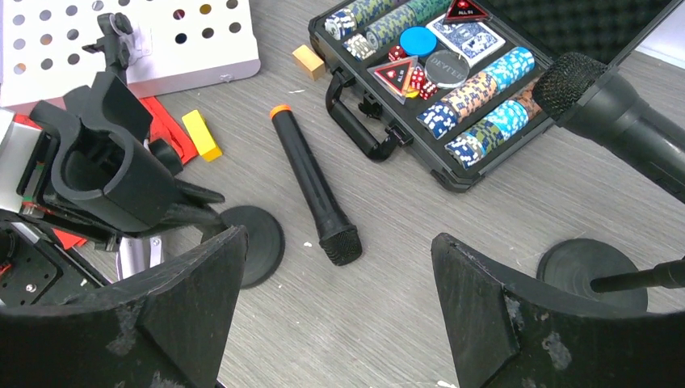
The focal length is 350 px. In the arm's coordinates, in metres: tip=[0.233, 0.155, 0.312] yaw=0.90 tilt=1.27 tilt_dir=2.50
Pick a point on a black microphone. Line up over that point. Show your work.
Black microphone: at (593, 103)
Going straight down, the gripper lands at: (363, 301)
Offset right in the image ~ 0.161 m
Offset up in the image ~ 0.100 m
Image right, in the arm's axes = (cos(yaw), sin(yaw)) = (cos(0.90), sin(0.90)) = (0.622, 0.783)
Image up, in the arm's axes = (-sin(yaw), cos(yaw)) = (-0.783, 0.622)
Move = offset right * image right + offset up * image up = 0.161 * (0.622, 0.783) + 0.100 * (-0.783, 0.622) = (0.022, 0.188) m
Goal = tip + move = (0.233, 0.155) + (0.022, 0.188) = (0.255, 0.343) m
Length of the move = sqrt(0.022**2 + 0.188**2) = 0.189 m
Lined up already (within 0.02 m)? 0.189 >= 0.02, so no
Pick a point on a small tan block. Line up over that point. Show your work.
Small tan block: at (308, 60)
Going straight down, the gripper lands at: (363, 301)
Offset right in the image ~ -0.077 m
Offset up in the image ~ 0.349 m
Image right, in the arm's axes = (cos(yaw), sin(yaw)) = (cos(0.90), sin(0.90)) = (0.622, 0.783)
Image up, in the arm's axes = (-sin(yaw), cos(yaw)) = (-0.783, 0.622)
Move = offset right * image right + offset up * image up = -0.077 * (0.622, 0.783) + 0.349 * (-0.783, 0.622) = (-0.321, 0.157) m
Goal = tip + move = (0.233, 0.155) + (-0.321, 0.157) = (-0.088, 0.312) m
Length of the move = sqrt((-0.321)**2 + 0.157**2) = 0.357 m
Lined up already (within 0.02 m)? 0.357 >= 0.02, so no
